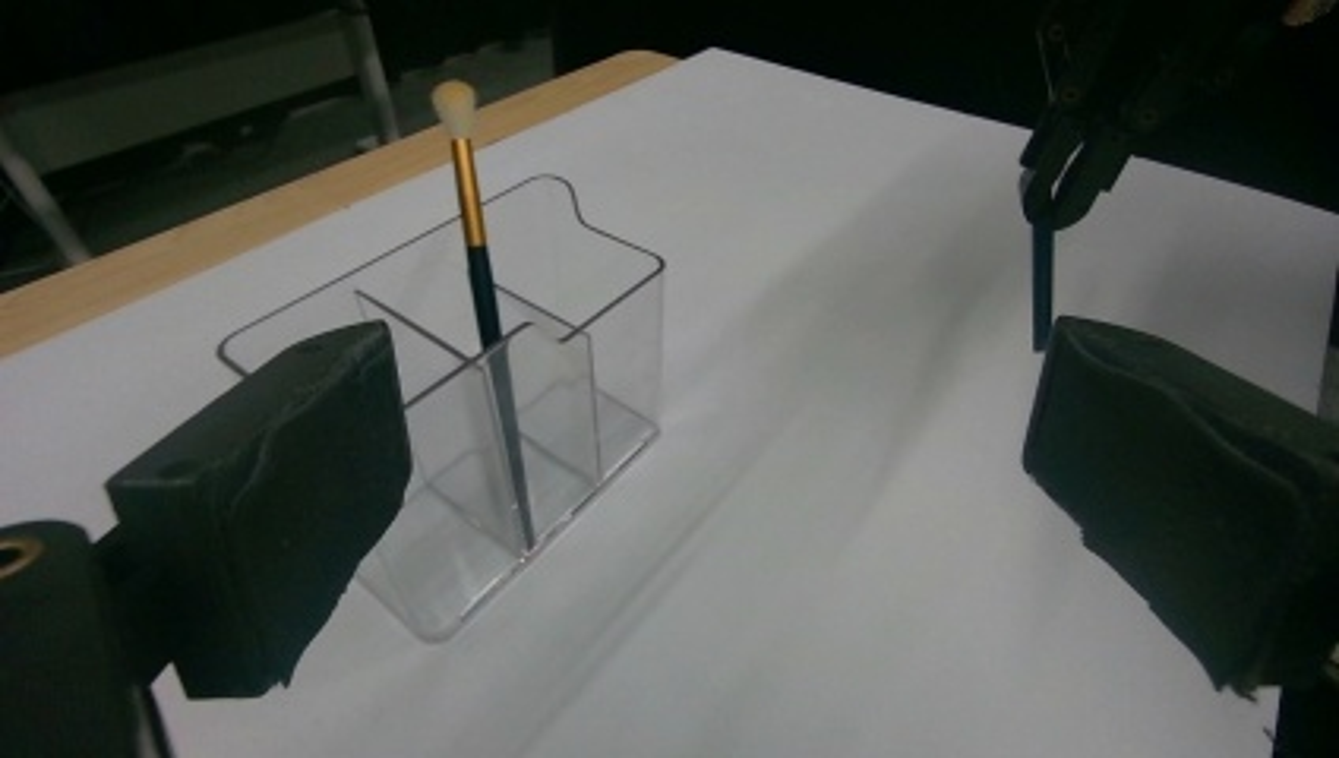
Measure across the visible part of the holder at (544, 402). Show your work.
Physical span ~ 11.3 cm
Edge pixels: (401, 246), (571, 516)
Span in the image = sqrt((571 - 401)**2 + (516 - 246)**2) = 319 px
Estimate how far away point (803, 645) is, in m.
0.23
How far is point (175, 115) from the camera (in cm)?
149.2
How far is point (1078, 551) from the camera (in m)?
0.26
